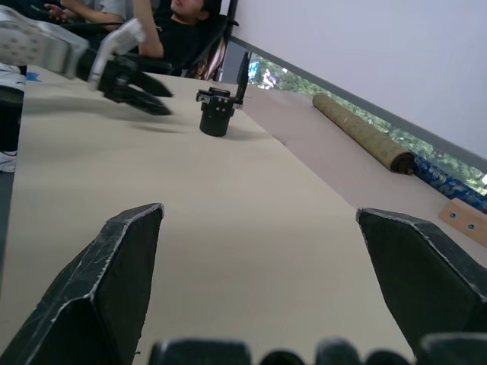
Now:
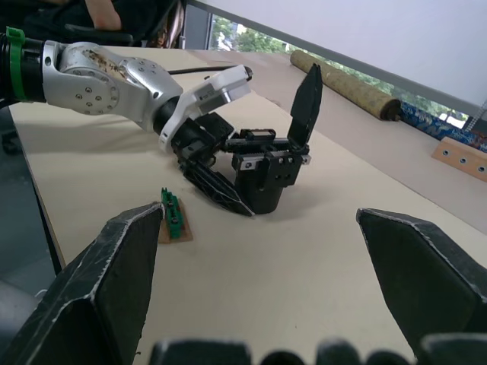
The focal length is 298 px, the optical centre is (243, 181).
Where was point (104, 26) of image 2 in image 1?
[147, 53]
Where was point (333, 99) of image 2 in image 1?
[346, 144]
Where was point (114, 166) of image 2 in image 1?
[93, 182]
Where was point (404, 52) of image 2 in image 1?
[430, 106]
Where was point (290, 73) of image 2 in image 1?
[308, 114]
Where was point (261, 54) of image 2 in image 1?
[286, 93]
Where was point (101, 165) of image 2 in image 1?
[82, 179]
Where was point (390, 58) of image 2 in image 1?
[416, 110]
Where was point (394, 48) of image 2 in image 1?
[420, 100]
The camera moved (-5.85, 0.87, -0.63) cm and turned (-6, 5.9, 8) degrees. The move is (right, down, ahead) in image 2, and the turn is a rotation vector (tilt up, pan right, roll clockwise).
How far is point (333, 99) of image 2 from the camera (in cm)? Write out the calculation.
Match in image 1: (346, 144)
Lens distortion: small
With the camera's turn undone = (346, 144) rotated by (6, -5.9, -8) degrees = (306, 102)
Disparity in x = 306 - 333 = -27 px
Pixels from centre = 306 - 243 = 63 px
Depth = (focal length * move right - pixels from centre * move ahead) / disparity = (298 * (-5.85) - 63 * (-0.63)) / (-27) = (-1743.3 - (-39.69)) / (-27) = -1703.61 / (-27) = 63.1 cm
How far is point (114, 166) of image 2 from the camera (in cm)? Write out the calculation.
Match in image 1: (93, 182)
Lens distortion: small
With the camera's turn undone = (93, 182) rotated by (6, -5.9, -8) degrees = (52, 174)
Disparity in x = 52 - 114 = -62 px
Pixels from centre = 52 - 243 = -191 px
Depth = (focal length * move right - pixels from centre * move ahead) / disparity = (298 * (-5.85) - (-191) * (-0.63)) / (-62) = (-1743.3 - 120.33) / (-62) = -1863.63 / (-62) = 30.1 cm
